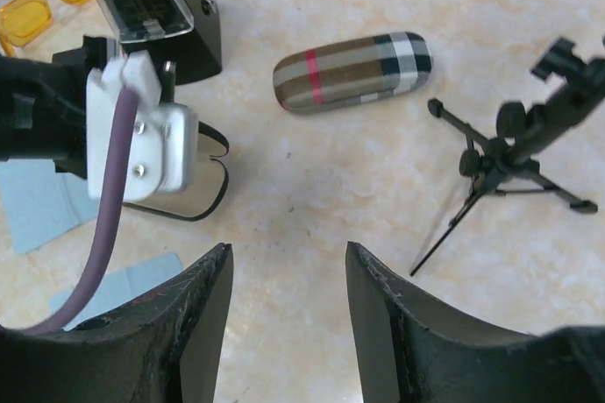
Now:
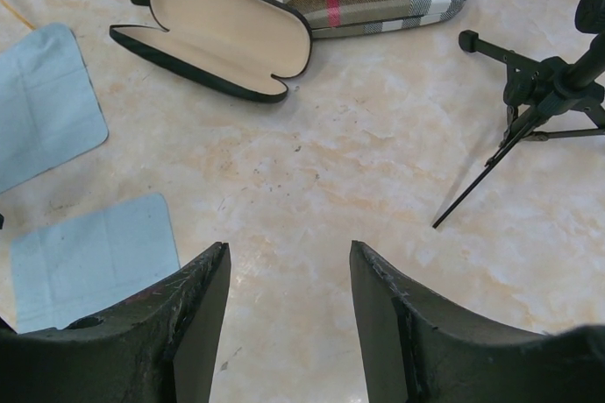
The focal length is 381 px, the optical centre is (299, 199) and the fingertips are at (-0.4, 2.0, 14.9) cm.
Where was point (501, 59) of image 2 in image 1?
[461, 129]
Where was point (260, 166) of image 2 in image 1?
[260, 226]
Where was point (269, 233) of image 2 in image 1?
[269, 285]
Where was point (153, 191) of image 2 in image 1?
[169, 251]
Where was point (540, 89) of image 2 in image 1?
[486, 164]
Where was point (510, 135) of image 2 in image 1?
[473, 193]
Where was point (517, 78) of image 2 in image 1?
[468, 154]
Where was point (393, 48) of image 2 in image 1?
[371, 116]
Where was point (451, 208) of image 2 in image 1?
[426, 258]
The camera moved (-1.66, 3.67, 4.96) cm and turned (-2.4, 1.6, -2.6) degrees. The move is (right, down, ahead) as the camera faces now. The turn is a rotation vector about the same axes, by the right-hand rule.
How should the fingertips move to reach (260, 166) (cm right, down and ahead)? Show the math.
Same point in image 1: (260, 226)
Lens distortion: small
Corrected for the turn = (260, 226) rotated by (2.4, -1.6, 2.6) degrees = (248, 208)
Disparity in y = 208 − 166 = 42 px
Pixels from centre = 208 − 199 = 9 px
Depth = (focal length × move down − pixels from centre × move ahead) / disparity = (381 × 3.67 − 9 × 4.96) / 42 = (1398.27 − 44.64) / 42 = 1353.63 / 42 = 32.2 cm
Right of the camera = (x − centre x) × depth / focal length = (260 − 299) × 32.2 / 381 = -3.3 cm
Down from the camera = (y − centre y) × depth / focal length = (166 − 199) × 32.2 / 381 = -2.8 cm
Offset = (right, down, depth) − fingertips = (-3.3, -2.8, 32.2) − (-0.4, 2.0, 14.9) = (-2.9, -4.8, 17.3) cm
Between the fingers? no
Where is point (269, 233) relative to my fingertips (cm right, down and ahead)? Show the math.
Same point in image 1: (269, 285)
Lens distortion: small
Corrected for the turn = (269, 285) rotated by (2.4, -1.6, 2.6) degrees = (255, 267)
Disparity in y = 267 − 233 = 34 px
Pixels from centre = 267 − 199 = 68 px
Depth = (focal length × move down − pixels from centre × move ahead) / disparity = (381 × 3.67 − 68 × 4.96) / 34 = (1398.27 − 337.28) / 34 = 1060.99 / 34 = 31.2 cm
Right of the camera = (x − centre x) × depth / focal length = (269 − 299) × 31.2 / 381 = -2.5 cm
Down from the camera = (y − centre y) × depth / focal length = (233 − 199) × 31.2 / 381 = 2.8 cm
Offset = (right, down, depth) − fingertips = (-2.5, 2.8, 31.2) − (-0.4, 2.0, 14.9) = (-2.1, 0.8, 16.3) cm
Between the fingers? no
